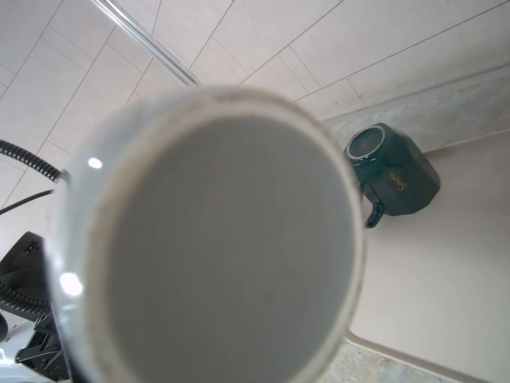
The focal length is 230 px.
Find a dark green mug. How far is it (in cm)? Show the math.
Pixel: (399, 181)
Edges: (375, 124), (407, 214)
Apparent span = √((407 − 375)² + (214 − 124)²) = 96 px
Real span ≈ 13.1 cm
Depth = focal length × real span / apparent span = 230 × 13.1 / 96 = 31.4 cm
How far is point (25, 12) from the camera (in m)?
0.592
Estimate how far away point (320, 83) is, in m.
0.500
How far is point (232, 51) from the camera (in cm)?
56.7
